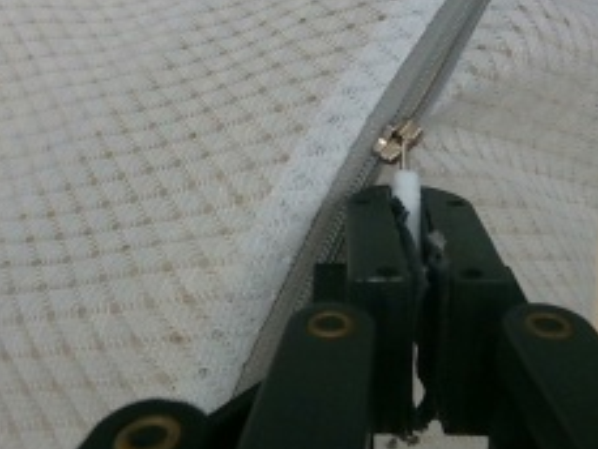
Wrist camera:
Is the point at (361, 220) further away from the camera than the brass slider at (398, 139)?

no

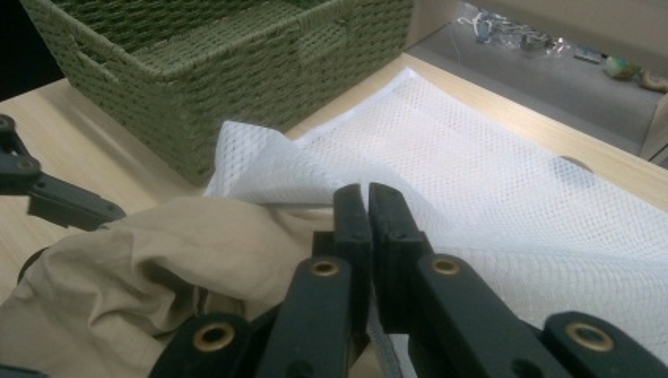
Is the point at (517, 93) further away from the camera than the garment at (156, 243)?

yes

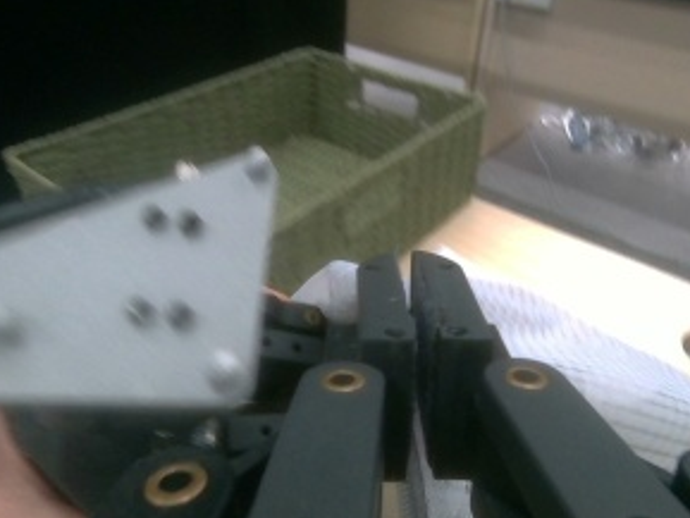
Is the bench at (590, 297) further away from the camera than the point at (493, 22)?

no

